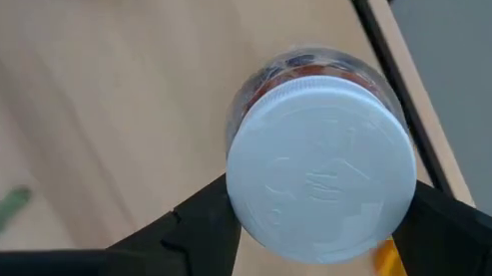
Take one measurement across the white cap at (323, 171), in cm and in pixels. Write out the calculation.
Real size ≈ 4.9 cm
Edge pixels: (238, 129), (405, 212)
Apparent size = sqrt((405 - 238)^2 + (212 - 129)^2) = 186 px
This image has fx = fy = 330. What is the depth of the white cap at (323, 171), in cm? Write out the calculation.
Depth = focal length * real size / apparent size = 330 * 4.9 / 186 = 8.7 cm
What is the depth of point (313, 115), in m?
0.08
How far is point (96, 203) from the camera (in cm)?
26.2
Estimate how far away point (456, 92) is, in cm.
110.0
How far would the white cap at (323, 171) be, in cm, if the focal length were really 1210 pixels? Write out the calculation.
Depth = focal length * real size / apparent size = 1210 * 4.9 / 186 = 31.9 cm
